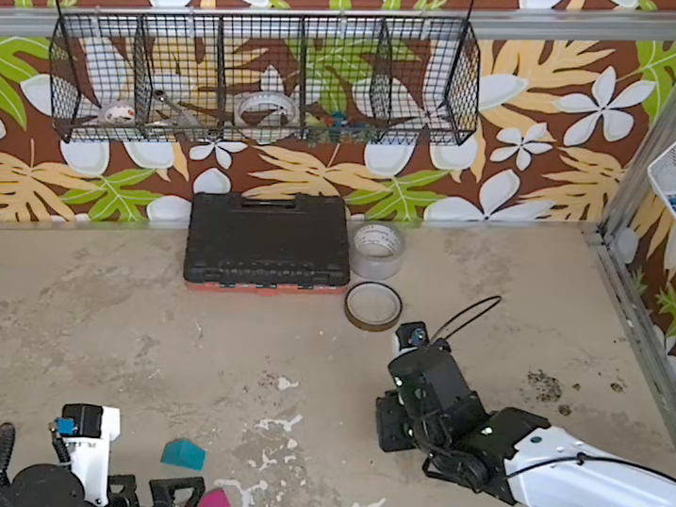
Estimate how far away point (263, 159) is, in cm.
115.8
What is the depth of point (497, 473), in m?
0.62
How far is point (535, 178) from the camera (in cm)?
118.4
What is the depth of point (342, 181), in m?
1.18
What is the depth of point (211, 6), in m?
0.95
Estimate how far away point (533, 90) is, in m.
1.06
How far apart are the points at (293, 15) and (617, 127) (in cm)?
57.2
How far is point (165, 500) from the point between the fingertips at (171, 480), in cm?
9.8
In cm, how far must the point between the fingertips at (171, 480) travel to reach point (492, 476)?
31.5
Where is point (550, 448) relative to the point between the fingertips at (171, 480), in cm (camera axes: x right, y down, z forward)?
34.1, -5.9, -11.7
